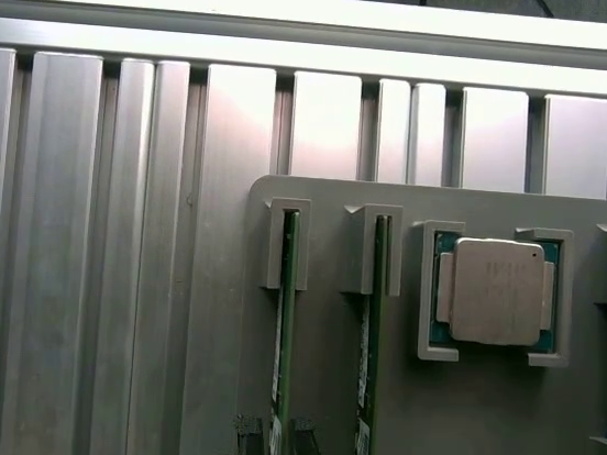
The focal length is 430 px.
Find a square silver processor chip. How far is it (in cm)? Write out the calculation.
Location: (495, 306)
Endpoints: (492, 344), (497, 240)
Size in the image = √((497 − 492)² + (344 − 240)²) = 104 px
Actual size ≈ 4.3 cm
Distance = focal length × actual size / size in the image = 430 × 4.3 / 104 = 17.8 cm
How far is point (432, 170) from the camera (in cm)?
19.9
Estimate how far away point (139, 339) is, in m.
0.194
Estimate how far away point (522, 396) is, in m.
0.190
